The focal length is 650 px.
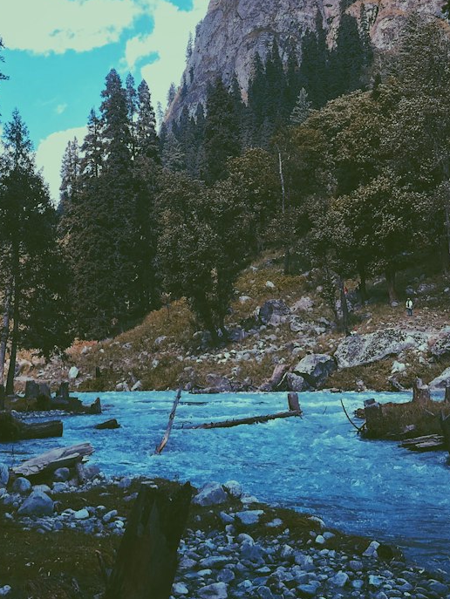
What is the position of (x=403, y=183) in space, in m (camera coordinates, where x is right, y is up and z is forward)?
(12.61, 8.39, 46.87)

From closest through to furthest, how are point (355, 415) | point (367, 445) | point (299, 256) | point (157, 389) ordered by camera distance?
point (367, 445) → point (355, 415) → point (157, 389) → point (299, 256)

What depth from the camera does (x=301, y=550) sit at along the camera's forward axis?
7747 mm

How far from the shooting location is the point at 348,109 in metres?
60.2

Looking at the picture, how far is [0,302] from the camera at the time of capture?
4830cm

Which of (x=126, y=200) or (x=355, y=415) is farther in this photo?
(x=126, y=200)

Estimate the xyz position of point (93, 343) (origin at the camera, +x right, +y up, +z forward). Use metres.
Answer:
(-12.21, -3.84, 60.98)

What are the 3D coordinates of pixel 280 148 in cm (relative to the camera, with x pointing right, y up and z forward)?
(552, 1518, 6449)

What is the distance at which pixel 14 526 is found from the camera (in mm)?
7995

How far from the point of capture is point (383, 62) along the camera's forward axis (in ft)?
211

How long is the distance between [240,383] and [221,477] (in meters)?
26.8

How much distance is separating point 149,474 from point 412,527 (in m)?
5.03

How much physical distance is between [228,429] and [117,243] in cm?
4407

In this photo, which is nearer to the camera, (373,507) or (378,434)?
(373,507)

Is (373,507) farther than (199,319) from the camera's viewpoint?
No

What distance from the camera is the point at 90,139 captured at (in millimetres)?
72759

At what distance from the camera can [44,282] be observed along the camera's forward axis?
41.6 m

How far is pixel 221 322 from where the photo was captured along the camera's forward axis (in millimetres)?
49008

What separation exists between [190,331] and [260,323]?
18.6ft

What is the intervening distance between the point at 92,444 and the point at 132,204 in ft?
157

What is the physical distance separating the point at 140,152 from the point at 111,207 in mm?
15457

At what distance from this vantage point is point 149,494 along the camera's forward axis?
5253 mm

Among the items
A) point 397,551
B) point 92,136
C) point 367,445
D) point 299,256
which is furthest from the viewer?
point 92,136
